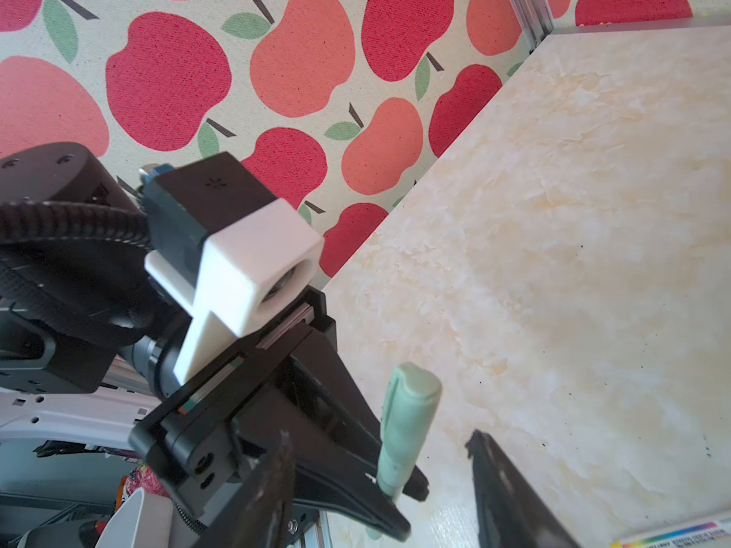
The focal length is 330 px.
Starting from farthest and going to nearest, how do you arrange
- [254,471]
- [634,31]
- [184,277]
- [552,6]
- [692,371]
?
[552,6]
[634,31]
[692,371]
[184,277]
[254,471]

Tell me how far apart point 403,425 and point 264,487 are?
0.041m

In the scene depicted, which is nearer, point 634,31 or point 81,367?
point 81,367

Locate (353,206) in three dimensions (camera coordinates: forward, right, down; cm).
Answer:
(68.0, -2.2, -13.2)

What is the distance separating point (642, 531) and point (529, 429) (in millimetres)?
93

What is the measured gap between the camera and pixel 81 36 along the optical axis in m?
0.446

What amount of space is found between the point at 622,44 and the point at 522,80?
145mm

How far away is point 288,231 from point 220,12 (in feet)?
1.761

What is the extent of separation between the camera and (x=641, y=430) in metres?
0.247

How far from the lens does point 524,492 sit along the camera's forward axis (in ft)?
0.228

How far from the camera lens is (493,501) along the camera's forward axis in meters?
0.076

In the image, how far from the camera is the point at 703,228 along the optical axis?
0.904 feet

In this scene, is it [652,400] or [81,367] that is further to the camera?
[652,400]

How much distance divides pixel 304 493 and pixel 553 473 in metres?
0.230

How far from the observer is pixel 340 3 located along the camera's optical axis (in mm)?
511

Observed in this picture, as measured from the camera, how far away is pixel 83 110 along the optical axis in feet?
1.591

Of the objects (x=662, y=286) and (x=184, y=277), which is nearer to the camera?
(x=184, y=277)

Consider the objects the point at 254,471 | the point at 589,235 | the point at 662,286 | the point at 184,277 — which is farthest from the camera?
the point at 589,235

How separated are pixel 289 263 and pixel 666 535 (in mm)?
298

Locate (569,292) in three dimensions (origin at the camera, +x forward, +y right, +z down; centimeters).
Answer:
(33.2, 21.2, 1.8)

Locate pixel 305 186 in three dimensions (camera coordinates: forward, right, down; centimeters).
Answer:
(63.1, -11.3, -15.9)

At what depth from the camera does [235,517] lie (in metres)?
0.066

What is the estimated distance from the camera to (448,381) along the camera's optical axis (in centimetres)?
38.1
